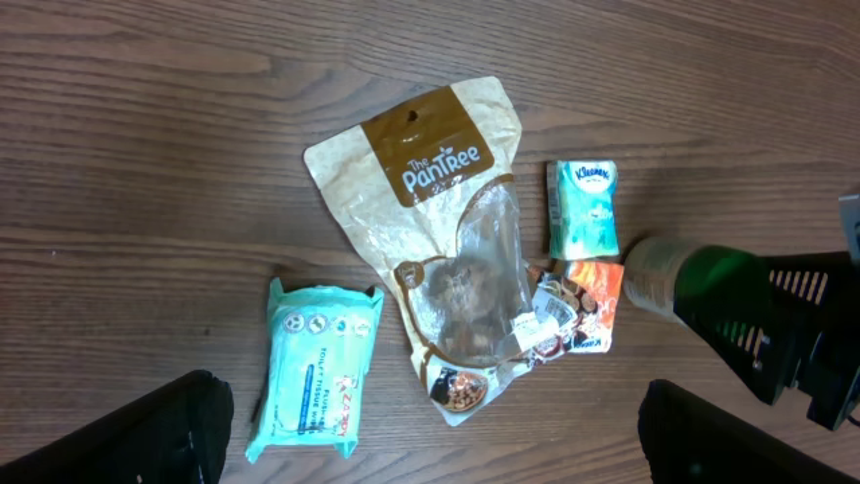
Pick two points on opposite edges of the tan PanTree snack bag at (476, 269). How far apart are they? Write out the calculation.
Physical size ~ 20.9 cm
Edges: (395, 107), (526, 369)
Size in the image = sqrt((526 - 395)**2 + (369 - 107)**2) = 293 px
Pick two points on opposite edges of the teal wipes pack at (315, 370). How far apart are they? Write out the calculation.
Physical size ~ 10.8 cm
Edges: (305, 443), (327, 286)
Size in the image = sqrt((327 - 305)**2 + (443 - 286)**2) = 159 px
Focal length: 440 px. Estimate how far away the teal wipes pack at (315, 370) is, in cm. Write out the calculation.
Distance from the camera = focal length * physical size / size in the image = 440 * 10.8 / 159 = 29.9 cm
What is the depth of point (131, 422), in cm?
6.9
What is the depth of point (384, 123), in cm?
29.3
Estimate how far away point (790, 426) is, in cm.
47.8
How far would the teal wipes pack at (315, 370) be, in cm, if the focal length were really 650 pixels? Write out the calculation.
Distance from the camera = focal length * physical size / size in the image = 650 * 10.8 / 159 = 44.2 cm
